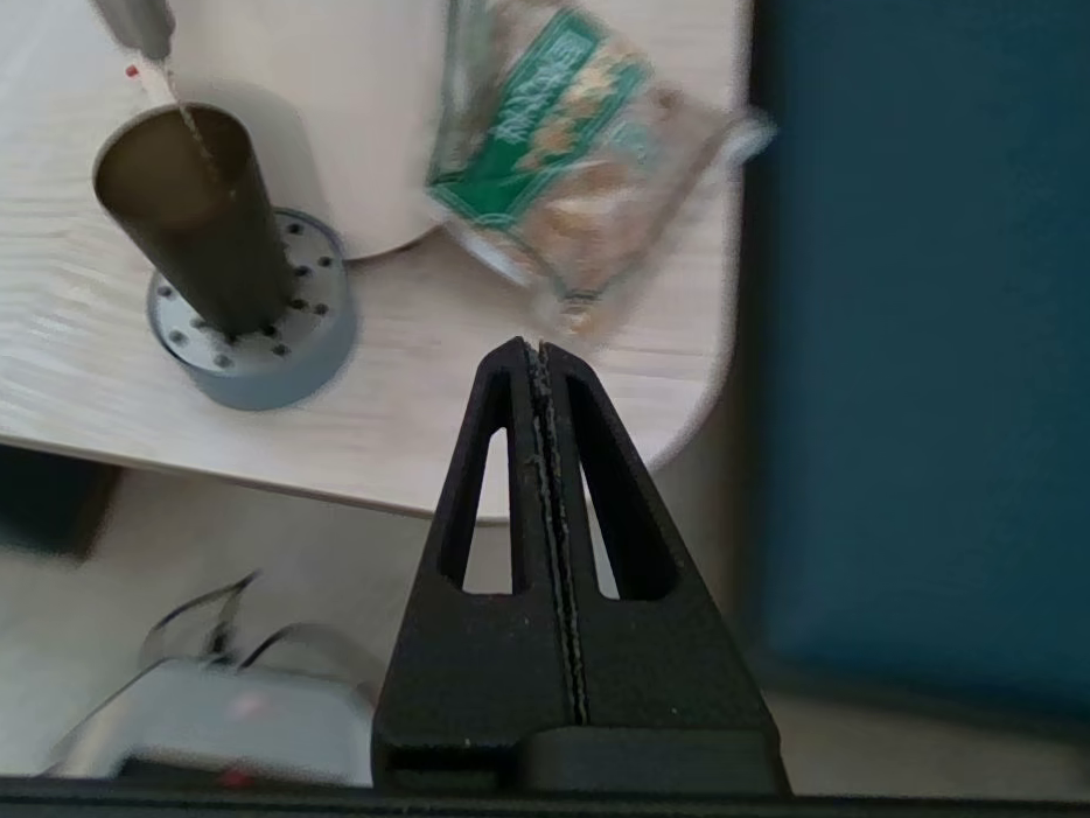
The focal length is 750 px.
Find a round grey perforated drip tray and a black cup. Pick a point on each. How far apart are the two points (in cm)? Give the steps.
Round grey perforated drip tray: pixel (259, 370), depth: about 42.8 cm
Black cup: pixel (182, 195), depth: about 35.5 cm
Offset across the image: about 8.3 cm
Depth offset = 42.8 - 35.5 = 7.3 cm
Straight-line distance = sqrt(offset across the image^2 + depth offset^2) = sqrt(8.3^2 + 7.3^2) = 11.1 cm
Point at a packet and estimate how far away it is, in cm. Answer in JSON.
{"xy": [577, 142], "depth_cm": 45.0}
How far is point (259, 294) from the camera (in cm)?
41.1
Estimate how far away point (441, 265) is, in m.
0.51
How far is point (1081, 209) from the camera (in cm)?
84.1
